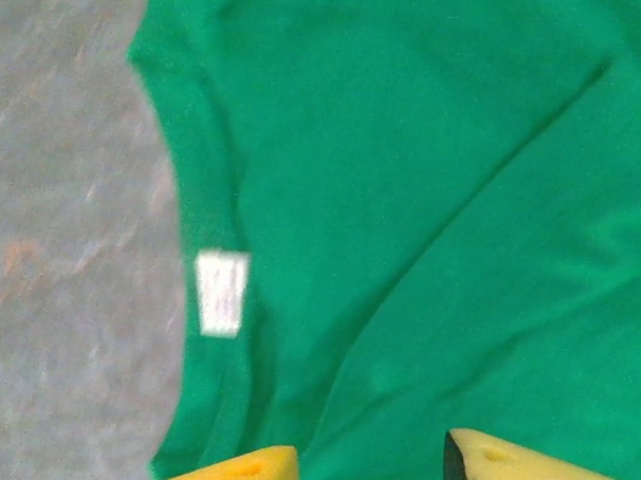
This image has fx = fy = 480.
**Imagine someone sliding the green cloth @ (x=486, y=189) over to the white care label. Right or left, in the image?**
Left.

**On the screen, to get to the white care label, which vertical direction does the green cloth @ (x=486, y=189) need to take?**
Down.

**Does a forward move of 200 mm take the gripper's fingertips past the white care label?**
Yes.

